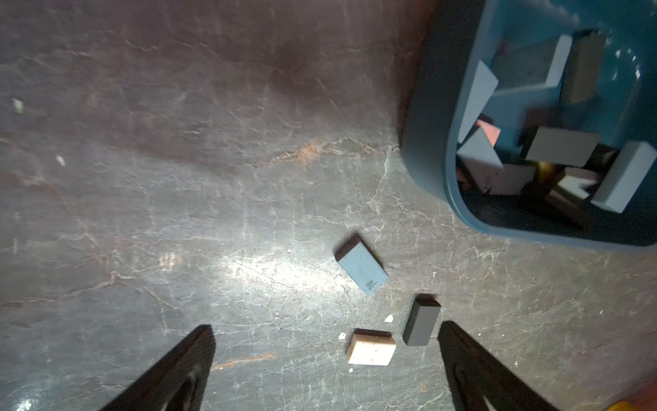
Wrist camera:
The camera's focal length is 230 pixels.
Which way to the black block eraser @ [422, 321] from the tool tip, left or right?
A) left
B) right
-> B
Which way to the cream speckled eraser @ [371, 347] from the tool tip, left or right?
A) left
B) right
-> B
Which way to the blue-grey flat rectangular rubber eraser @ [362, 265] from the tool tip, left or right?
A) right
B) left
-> A
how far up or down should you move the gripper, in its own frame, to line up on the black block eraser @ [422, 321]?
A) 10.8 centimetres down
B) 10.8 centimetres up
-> A
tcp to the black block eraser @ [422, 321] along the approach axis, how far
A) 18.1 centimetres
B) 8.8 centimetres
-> B
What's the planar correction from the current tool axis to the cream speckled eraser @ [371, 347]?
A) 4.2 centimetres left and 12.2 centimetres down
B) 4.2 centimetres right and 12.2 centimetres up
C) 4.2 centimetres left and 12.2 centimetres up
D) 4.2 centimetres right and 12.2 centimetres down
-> D
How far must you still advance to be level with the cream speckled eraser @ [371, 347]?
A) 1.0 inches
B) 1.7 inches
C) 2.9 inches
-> C
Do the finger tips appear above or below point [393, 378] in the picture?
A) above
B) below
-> A
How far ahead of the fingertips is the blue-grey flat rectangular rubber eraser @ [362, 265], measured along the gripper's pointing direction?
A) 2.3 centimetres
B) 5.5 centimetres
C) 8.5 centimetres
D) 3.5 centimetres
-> C
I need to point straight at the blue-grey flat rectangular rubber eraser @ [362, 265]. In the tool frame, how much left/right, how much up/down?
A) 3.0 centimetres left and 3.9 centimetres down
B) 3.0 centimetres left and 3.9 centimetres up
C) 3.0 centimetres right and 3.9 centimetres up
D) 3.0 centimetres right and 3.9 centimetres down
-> D
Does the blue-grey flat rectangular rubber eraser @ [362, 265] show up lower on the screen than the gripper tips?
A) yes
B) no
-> B
